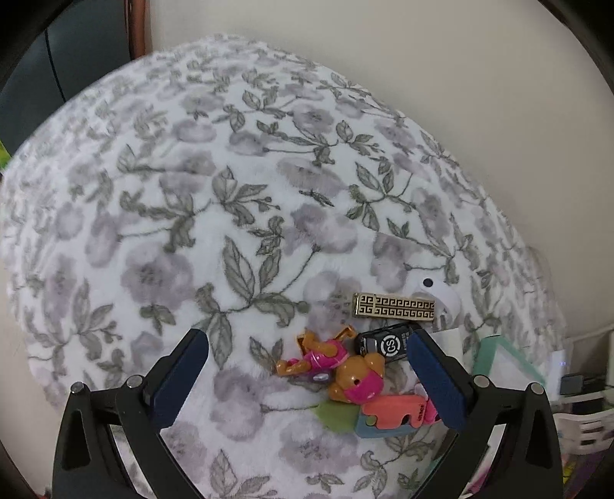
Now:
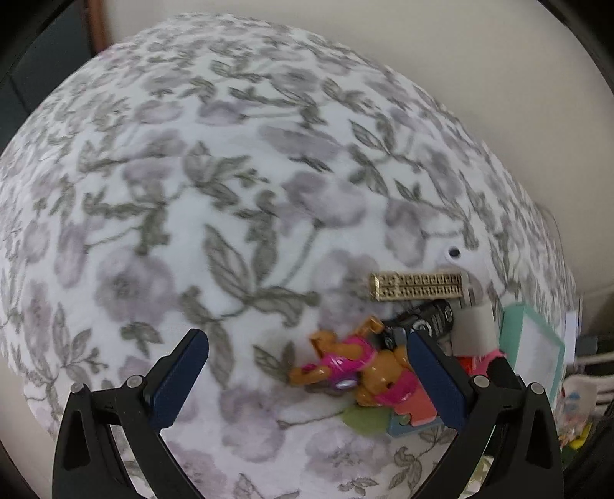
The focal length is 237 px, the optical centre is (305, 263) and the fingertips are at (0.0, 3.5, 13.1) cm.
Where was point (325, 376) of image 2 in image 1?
[305, 370]
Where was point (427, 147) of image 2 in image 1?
[422, 190]
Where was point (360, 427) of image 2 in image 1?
[331, 422]
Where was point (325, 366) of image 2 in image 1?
[306, 361]
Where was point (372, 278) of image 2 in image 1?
[355, 297]
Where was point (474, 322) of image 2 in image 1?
[441, 343]
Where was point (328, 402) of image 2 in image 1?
[306, 395]
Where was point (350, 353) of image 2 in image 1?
[327, 351]
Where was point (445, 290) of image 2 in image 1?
[417, 314]
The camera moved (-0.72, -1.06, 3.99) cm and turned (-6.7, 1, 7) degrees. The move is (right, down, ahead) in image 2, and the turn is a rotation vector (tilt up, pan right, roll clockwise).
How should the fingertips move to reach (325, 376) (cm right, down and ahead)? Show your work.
Same point in image 1: (305, 370)
Lens distortion: small
Corrected for the turn = (305, 370) rotated by (6.7, -1, -7) degrees = (312, 338)
Shift in y = 338 - 376 = -38 px
Pixels from centre = 338 - 263 = 75 px
Depth = (focal length · move down - pixels from centre · move ahead) / shift = (237 · (-1.06) - 75 · 3.99) / (-38) = (-251.22 - 299.25) / (-38) = -550.47 / (-38) = 14.5 cm
Right of the camera ≈ 1.3 cm
Down from the camera ≈ 7.5 cm
Offset = (right, down, depth) - fingertips = (1.3, 7.5, 14.5) - (0.0, 3.5, 13.1) = (1.3, 4.0, 1.4) cm
Between the fingers? no
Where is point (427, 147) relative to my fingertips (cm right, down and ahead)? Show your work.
Same point in image 1: (422, 190)
Lens distortion: too large to triangulate
Estimated depth ≈ 23.4 cm
Right of the camera ≈ 14.8 cm
Down from the camera ≈ -14.2 cm
Offset = (right, down, depth) - fingertips = (14.8, -14.2, 23.4) - (0.0, 3.5, 13.1) = (14.8, -17.7, 10.3) cm
Between the fingers? no
